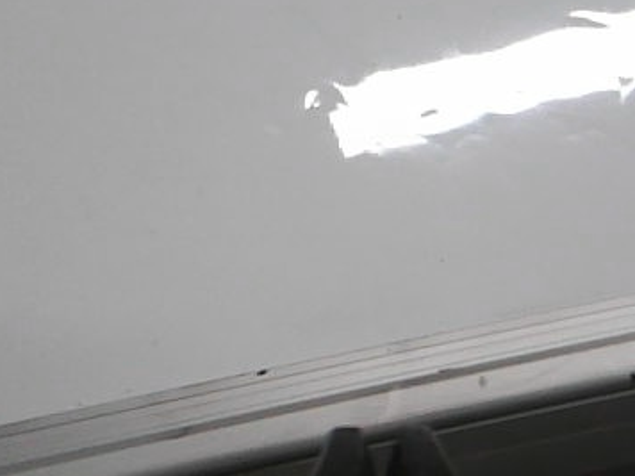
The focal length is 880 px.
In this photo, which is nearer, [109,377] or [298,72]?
[109,377]

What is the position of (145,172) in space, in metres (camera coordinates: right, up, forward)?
(-0.042, 0.016, 0.218)

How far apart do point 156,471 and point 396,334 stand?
0.060 meters

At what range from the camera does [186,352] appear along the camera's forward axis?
204mm

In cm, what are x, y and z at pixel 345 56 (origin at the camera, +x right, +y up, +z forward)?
(0.7, 4.7, 22.7)

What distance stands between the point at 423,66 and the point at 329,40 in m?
0.025

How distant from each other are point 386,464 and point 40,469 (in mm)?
111

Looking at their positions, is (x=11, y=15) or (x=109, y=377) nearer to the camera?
(x=109, y=377)

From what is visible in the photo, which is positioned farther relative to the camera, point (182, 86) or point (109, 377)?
point (182, 86)

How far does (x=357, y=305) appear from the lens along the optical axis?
20.5 cm

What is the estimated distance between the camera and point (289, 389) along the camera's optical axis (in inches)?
7.74

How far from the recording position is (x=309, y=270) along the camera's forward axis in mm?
208

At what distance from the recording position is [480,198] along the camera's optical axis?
213mm

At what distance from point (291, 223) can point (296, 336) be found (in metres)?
0.027

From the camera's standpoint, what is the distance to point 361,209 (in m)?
0.213

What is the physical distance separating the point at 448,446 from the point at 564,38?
11.2 cm

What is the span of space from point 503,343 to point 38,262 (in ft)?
0.360

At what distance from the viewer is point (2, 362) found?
0.673 ft

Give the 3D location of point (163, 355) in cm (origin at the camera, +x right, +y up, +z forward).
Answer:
(-3.5, -2.7, 20.4)

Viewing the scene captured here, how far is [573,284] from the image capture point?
0.204 m

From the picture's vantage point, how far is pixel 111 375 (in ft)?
0.669
